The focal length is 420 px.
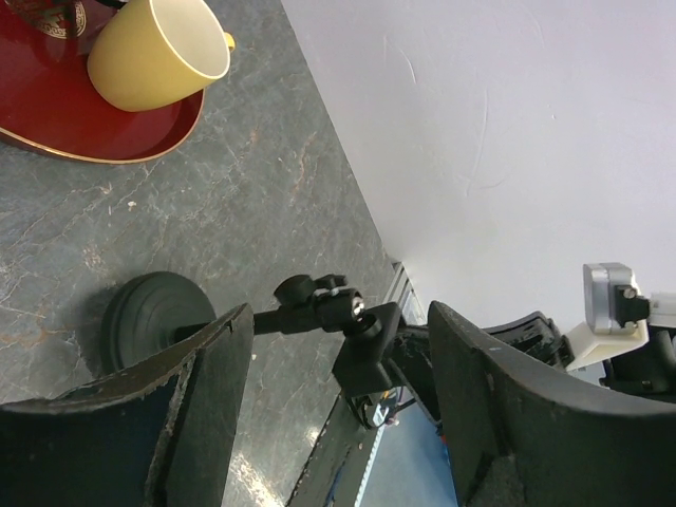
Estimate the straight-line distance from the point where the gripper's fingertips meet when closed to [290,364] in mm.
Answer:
387

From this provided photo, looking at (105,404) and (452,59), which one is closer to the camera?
(105,404)

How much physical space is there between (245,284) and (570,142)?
0.60 meters

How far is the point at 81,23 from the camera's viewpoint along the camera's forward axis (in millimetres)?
364

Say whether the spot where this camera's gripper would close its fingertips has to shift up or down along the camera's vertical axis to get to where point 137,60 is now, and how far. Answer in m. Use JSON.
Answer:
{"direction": "up", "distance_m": 0.170}

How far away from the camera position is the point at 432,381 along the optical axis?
0.951ft

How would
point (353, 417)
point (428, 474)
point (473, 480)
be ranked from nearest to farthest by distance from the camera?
1. point (473, 480)
2. point (353, 417)
3. point (428, 474)

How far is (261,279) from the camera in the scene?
50.2 cm

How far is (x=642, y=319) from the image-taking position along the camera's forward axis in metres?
0.24

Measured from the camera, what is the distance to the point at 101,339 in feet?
1.03

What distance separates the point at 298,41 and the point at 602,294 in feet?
2.26

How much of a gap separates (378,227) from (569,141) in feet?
1.29

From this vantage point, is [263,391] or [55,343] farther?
[263,391]

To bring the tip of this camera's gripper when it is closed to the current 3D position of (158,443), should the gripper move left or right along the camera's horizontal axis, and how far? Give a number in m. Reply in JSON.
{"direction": "left", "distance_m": 0.032}

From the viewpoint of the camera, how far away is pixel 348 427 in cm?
58.6

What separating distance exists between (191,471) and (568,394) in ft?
0.26

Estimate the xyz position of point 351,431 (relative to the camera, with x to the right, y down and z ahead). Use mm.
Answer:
(10, 252, 589)

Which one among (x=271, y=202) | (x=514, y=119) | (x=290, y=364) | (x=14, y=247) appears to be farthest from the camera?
(x=514, y=119)

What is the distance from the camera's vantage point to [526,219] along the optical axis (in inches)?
31.44

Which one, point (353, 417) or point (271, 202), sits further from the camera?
point (353, 417)

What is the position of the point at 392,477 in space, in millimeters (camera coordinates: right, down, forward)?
(78, 361, 665)

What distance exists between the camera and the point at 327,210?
0.69 meters

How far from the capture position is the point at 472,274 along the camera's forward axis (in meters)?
0.89

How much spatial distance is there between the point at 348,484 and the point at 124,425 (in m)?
0.56

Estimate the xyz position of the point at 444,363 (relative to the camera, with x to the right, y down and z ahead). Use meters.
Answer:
(0.030, 0.033, 0.124)

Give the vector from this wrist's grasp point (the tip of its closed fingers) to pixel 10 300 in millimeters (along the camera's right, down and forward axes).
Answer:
(-220, 12, 122)

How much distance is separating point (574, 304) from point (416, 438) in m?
0.42
